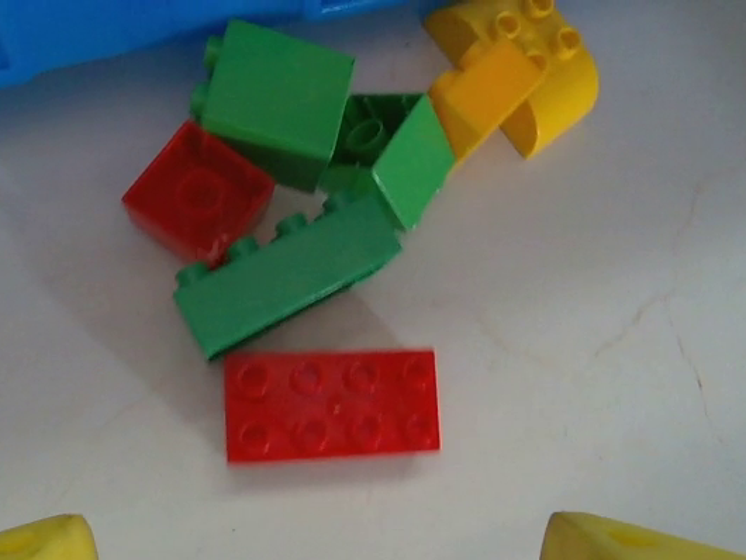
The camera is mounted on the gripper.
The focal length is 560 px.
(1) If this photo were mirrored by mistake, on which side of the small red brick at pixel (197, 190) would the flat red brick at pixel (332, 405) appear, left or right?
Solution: left
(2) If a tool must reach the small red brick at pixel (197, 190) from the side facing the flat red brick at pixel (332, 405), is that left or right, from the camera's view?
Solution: right
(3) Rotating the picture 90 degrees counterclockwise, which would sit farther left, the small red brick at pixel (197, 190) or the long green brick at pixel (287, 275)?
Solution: the small red brick
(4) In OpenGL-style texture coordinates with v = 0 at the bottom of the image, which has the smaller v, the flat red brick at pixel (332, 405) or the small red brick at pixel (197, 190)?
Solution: the flat red brick
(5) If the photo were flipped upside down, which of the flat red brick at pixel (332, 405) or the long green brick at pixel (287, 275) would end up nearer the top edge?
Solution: the flat red brick
